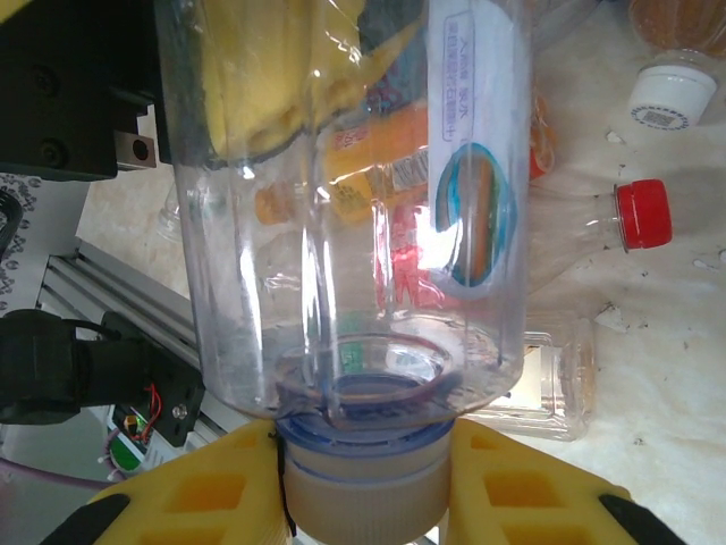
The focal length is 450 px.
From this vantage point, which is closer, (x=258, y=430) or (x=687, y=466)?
(x=258, y=430)

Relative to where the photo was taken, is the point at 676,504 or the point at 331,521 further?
the point at 676,504

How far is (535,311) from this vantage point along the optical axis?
250 millimetres

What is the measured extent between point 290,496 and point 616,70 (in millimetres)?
274

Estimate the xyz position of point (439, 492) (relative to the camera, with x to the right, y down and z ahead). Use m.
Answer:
(0.011, 0.032, 0.067)

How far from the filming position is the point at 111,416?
0.492 meters

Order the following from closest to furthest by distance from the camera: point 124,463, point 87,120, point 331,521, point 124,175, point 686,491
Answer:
point 331,521 < point 87,120 < point 686,491 < point 124,463 < point 124,175

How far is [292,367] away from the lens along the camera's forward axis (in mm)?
76

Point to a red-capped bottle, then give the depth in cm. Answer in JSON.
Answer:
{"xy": [590, 221], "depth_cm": 24.0}

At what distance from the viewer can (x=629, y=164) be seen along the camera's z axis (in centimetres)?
23.3

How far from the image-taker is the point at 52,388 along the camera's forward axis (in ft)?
1.159

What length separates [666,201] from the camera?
185 millimetres

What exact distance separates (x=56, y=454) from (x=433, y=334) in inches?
26.00

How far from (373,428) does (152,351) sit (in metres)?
0.431

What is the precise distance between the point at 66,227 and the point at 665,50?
0.730 metres

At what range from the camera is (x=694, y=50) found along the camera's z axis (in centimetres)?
19.6

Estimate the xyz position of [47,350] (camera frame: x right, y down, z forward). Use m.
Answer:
(-0.256, 0.059, 0.357)

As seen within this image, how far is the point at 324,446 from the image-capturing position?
0.230 feet

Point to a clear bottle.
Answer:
(340, 227)
